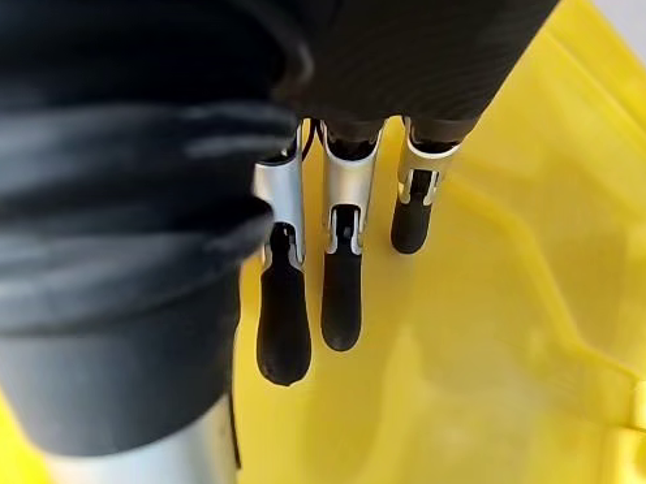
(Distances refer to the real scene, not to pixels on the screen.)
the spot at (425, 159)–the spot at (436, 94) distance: 0.045 meters
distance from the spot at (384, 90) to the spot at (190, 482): 0.074 meters
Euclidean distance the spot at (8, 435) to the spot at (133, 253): 0.091 meters
